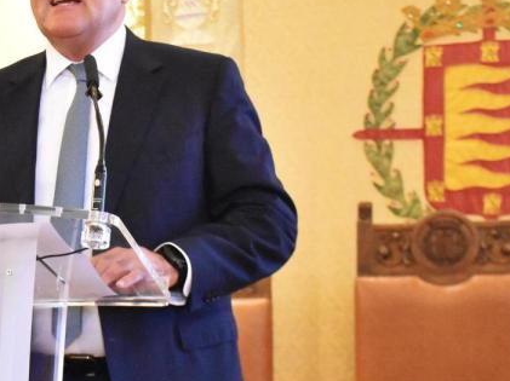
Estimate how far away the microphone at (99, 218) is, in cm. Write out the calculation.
Opposite edges: (96, 61), (94, 252)
True span parallel to the image plane ≈ 29.7 cm
Apparent span = √((96 - 94)² + (252 - 61)²) = 191 px
Focal length ≈ 1370 px
Distance from the camera = focal length × true span / apparent span = 1370 × 29.7 / 191 = 213.0 cm
